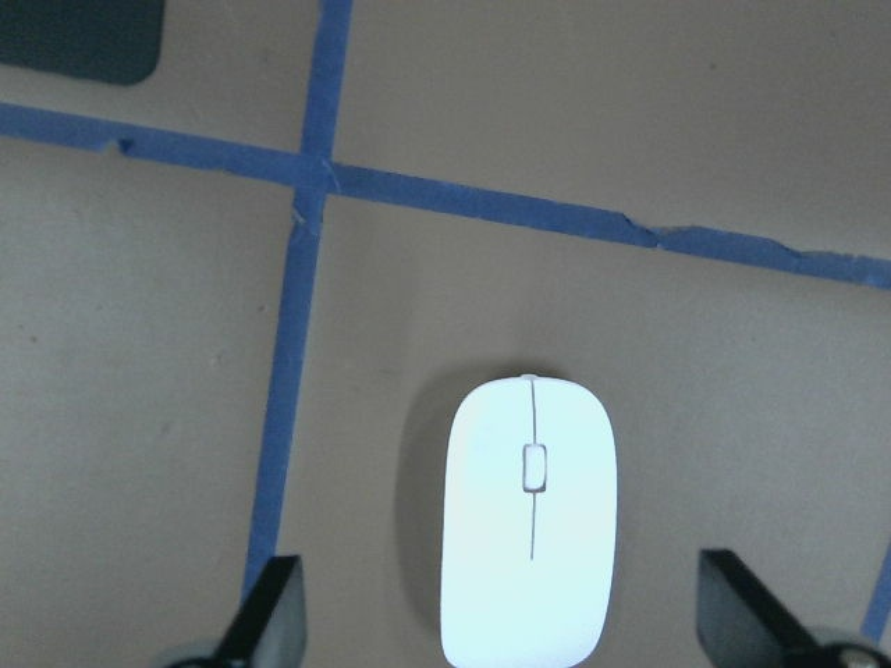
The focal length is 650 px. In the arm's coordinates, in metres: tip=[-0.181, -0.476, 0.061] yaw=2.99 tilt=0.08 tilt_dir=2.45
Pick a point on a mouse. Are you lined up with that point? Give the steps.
Mouse: pixel (531, 459)
Going straight down, the gripper lands at: (474, 489)
Gap right in the picture ≈ 0.019 m
Gap up in the picture ≈ 0.009 m
Picture right, in the arm's axes = (cos(yaw), sin(yaw)) = (cos(2.99), sin(2.99)) = (-0.989, 0.151)
Picture up, in the arm's axes = (-sin(yaw), cos(yaw)) = (-0.151, -0.989)
Move = gap right × picture right + gap up × picture up = 0.019 × (-0.989, 0.151) + 0.009 × (-0.151, -0.989) = (-0.020, -0.006) m
Goal = tip + move = (-0.181, -0.476) + (-0.020, -0.006) = (-0.201, -0.482) m
Distance to move = √((-0.020)² + (-0.006)²) = 0.021 m
Lined up (within 0.02 m)? 0.021 ≥ 0.02, so no
